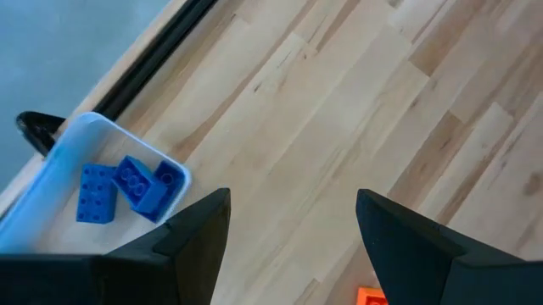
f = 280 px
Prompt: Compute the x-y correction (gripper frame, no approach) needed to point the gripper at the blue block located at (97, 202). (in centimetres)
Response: 21 cm left, 10 cm down

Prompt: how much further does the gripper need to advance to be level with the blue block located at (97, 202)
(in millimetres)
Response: 169 mm

